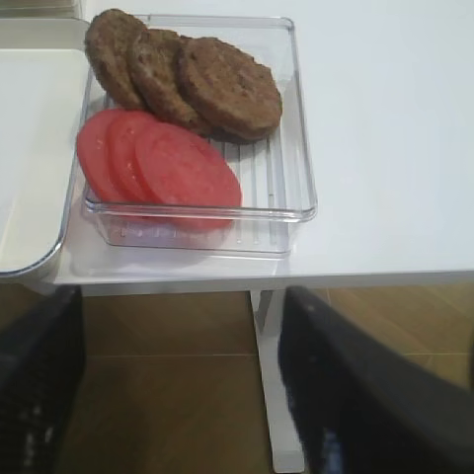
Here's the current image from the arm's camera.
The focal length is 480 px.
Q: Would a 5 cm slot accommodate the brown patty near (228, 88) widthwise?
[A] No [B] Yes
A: A
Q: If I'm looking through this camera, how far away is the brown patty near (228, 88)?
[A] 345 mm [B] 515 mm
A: A
